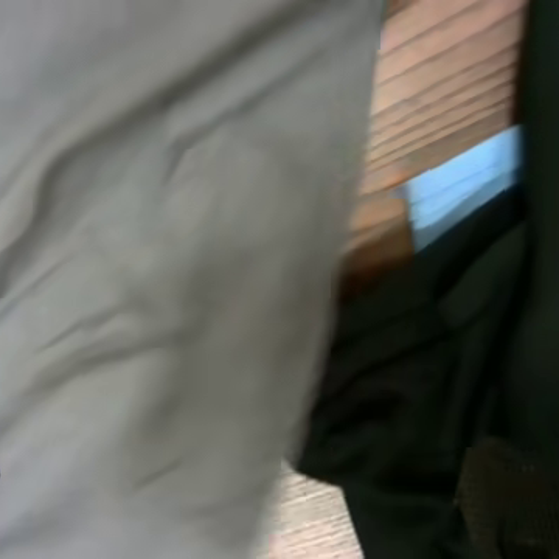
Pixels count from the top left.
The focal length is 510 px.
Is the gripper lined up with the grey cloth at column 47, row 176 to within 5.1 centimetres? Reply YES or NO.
NO
